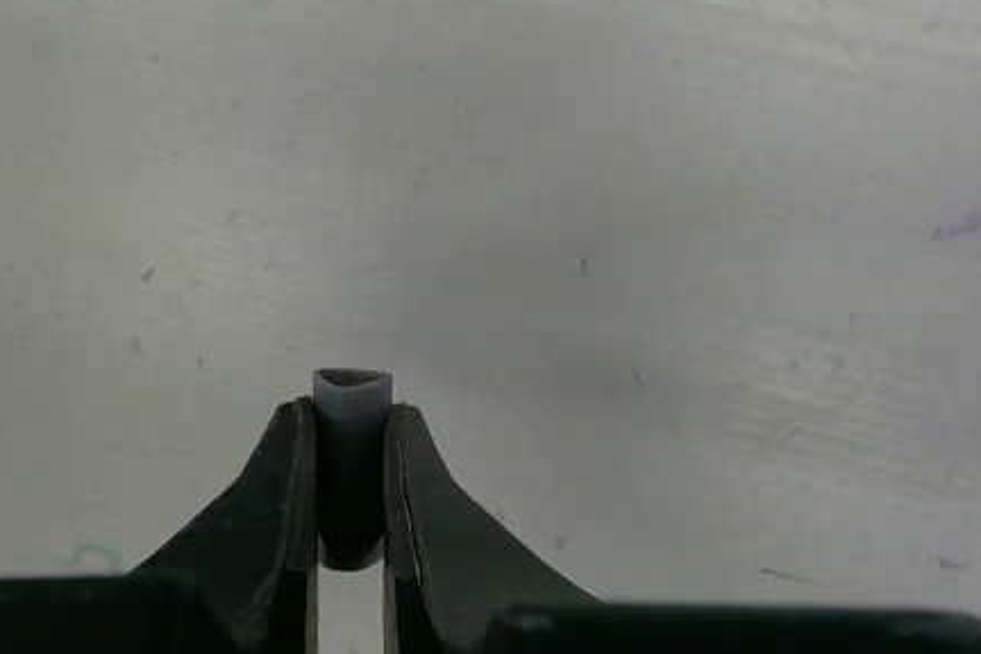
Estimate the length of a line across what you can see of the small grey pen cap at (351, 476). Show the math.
Physical size ≈ 3.0 cm
Edges: (351, 369), (351, 571)
Apparent size = 571 − 369 = 202 px
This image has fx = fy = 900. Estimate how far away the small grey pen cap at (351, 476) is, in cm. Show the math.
Distance from the camera = focal length × physical size ÷ apparent size = 900 × 3.0 ÷ 202 = 13.4 cm
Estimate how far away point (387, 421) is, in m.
0.13
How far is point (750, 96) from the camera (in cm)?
17.4
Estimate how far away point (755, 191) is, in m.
0.18
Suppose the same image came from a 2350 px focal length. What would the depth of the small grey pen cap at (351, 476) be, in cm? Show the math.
Distance from the camera = focal length × physical size ÷ apparent size = 2350 × 3.0 ÷ 202 = 34.9 cm
